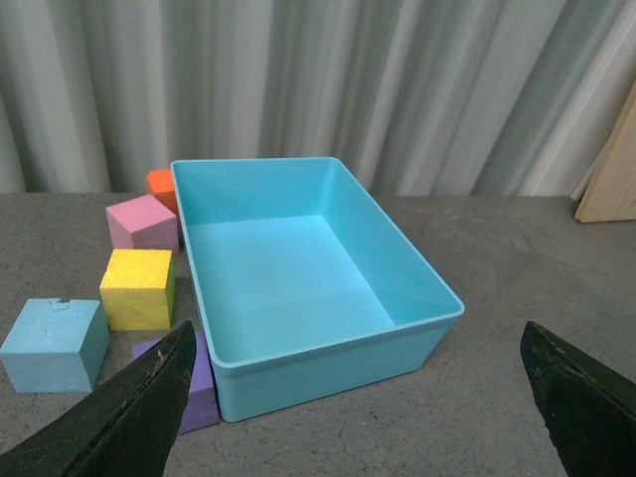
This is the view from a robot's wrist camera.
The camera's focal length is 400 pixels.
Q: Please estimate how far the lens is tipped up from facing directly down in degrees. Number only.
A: 56
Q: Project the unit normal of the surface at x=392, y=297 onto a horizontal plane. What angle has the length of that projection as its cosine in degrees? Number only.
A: 0
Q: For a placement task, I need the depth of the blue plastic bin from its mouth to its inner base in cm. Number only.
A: 10
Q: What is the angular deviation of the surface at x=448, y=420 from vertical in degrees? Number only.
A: 90
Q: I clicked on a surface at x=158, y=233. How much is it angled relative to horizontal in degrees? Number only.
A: 90
